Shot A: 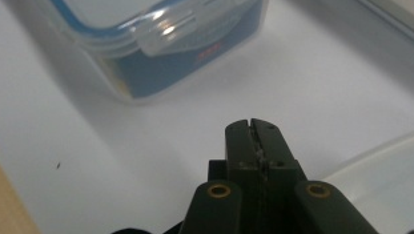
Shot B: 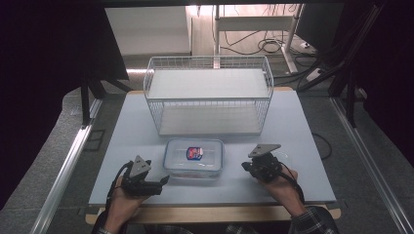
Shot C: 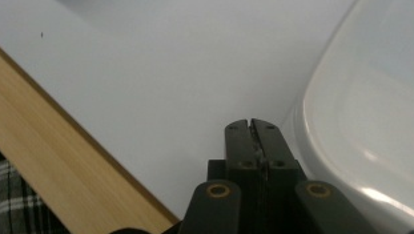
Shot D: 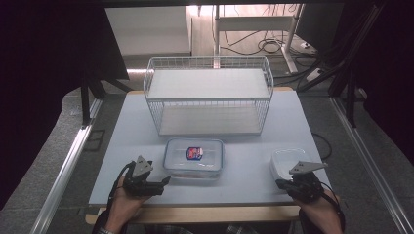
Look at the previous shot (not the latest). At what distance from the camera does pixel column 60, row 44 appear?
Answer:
21.1 centimeters
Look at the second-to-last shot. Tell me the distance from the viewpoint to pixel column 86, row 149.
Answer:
17.7 centimeters
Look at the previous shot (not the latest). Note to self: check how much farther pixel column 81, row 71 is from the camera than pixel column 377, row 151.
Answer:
3.8 centimeters
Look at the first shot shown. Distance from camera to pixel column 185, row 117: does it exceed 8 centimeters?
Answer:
Yes
